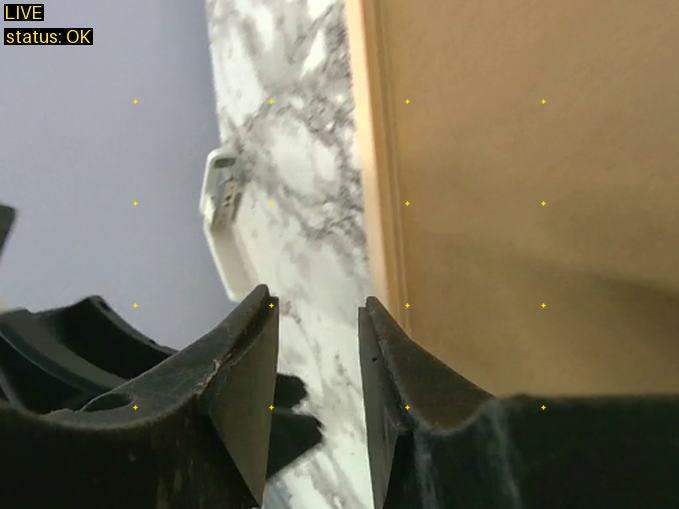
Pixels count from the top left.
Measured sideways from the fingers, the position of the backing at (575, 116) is 0.076m to the right.
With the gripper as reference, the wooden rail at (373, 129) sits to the right.
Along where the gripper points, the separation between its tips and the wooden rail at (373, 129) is 0.112m.
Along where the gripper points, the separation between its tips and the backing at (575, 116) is 0.045m.
